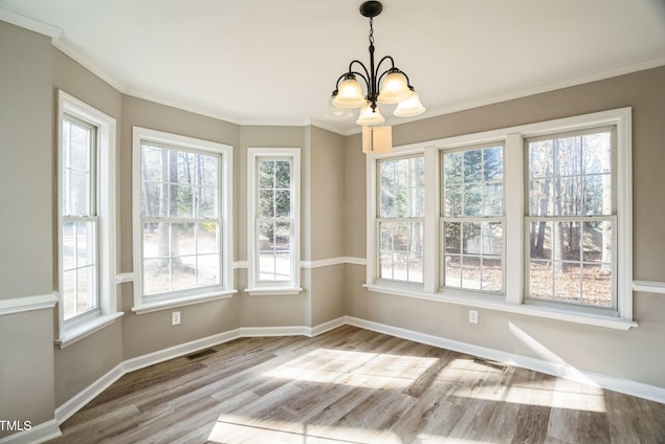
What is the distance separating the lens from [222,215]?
12.5ft

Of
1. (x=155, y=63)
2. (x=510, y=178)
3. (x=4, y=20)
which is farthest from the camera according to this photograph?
(x=510, y=178)

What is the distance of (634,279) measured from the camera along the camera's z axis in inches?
102

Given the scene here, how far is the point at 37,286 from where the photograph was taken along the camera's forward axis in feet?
6.67

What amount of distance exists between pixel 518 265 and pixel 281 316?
2.69m

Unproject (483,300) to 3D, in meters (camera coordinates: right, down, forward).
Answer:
(1.55, 0.80, 3.34)

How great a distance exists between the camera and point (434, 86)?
3.00 meters

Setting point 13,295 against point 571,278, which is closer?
point 13,295

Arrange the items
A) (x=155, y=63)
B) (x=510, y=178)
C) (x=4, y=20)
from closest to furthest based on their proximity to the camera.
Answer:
(x=4, y=20), (x=155, y=63), (x=510, y=178)

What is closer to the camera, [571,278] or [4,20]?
[4,20]

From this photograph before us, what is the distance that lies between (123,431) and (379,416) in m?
1.75

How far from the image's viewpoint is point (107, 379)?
2.75m

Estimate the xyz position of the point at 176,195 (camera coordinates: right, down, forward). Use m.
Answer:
(-1.67, -0.28, 3.46)

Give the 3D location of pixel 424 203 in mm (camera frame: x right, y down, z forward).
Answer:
(1062, -210, 3737)

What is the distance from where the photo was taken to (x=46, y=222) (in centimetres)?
208

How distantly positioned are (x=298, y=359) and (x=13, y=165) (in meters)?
2.71

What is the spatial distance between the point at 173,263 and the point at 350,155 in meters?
2.54

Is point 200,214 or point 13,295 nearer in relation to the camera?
point 13,295

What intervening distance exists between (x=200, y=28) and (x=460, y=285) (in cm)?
336

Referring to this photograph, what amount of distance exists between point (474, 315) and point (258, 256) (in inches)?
99.9

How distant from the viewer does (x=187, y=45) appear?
2.29 meters

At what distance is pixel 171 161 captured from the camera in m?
3.41

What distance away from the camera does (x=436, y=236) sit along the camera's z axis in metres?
3.67
